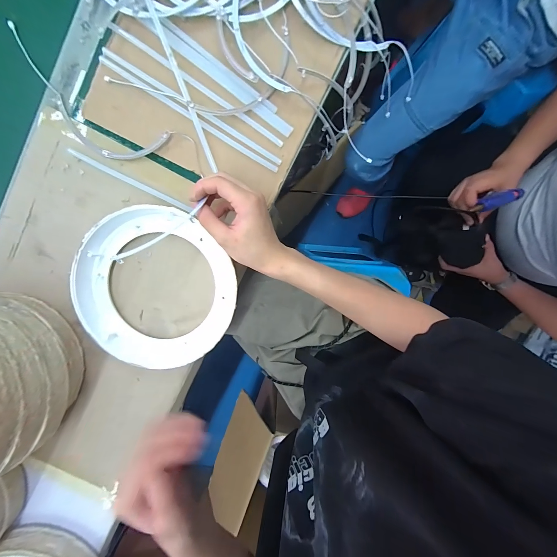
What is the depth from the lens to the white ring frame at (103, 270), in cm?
35.7
